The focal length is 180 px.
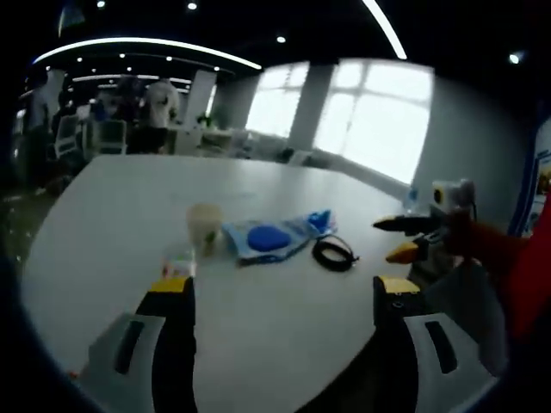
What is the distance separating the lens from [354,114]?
2428mm

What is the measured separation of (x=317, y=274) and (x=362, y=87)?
9.637 feet

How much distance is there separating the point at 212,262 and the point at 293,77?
410.2 centimetres

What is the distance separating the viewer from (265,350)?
0.580ft

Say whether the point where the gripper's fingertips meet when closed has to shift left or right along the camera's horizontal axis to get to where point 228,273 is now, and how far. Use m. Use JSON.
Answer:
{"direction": "left", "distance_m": 0.093}

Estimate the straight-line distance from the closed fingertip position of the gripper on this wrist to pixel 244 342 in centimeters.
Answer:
15.1

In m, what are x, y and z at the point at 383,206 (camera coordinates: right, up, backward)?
(0.697, -0.036, -1.127)

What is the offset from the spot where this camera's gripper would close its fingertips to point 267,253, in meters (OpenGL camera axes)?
(-0.029, -0.057, -0.246)

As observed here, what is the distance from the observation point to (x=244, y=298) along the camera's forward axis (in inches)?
9.96

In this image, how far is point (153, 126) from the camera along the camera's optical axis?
189.2 centimetres

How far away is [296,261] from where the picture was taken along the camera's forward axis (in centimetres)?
38.0

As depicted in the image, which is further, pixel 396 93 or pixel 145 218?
pixel 396 93

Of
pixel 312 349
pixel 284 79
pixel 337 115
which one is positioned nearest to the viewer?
pixel 312 349

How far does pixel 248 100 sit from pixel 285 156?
9.383 ft

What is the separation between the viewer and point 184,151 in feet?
8.994

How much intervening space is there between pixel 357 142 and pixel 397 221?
2.513m

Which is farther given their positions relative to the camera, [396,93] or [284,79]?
[284,79]

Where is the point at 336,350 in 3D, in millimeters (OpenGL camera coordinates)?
(77, -215, -190)

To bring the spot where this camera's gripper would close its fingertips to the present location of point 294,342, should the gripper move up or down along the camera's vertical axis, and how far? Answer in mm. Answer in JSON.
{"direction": "down", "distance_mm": 145}

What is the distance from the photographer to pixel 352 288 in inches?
13.07

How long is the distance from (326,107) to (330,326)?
321.1 centimetres

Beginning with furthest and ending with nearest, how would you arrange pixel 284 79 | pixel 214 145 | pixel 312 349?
1. pixel 284 79
2. pixel 214 145
3. pixel 312 349

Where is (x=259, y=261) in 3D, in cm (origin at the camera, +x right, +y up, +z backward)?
(-4.6, -12.0, -34.9)

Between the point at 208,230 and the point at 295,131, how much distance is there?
3367 millimetres

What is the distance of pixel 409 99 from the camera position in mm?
1736

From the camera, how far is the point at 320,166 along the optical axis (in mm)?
2960

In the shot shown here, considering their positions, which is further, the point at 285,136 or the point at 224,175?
the point at 285,136
